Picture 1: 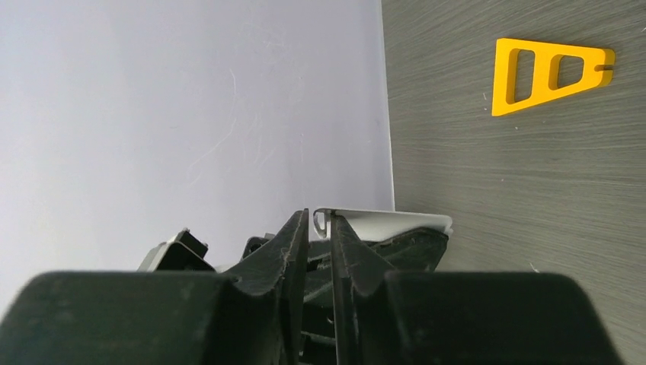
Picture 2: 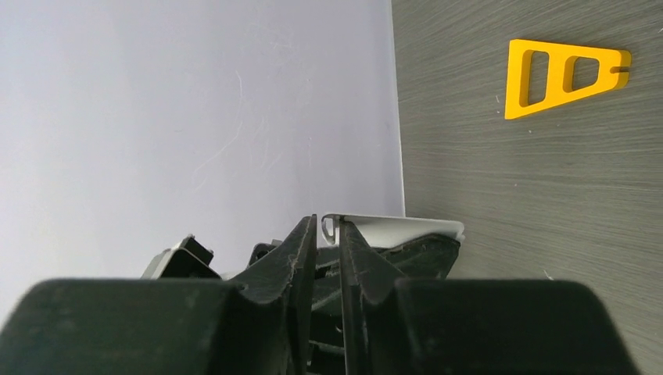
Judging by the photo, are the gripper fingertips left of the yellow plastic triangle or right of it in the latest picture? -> left
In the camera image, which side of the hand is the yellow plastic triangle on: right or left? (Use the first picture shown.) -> right
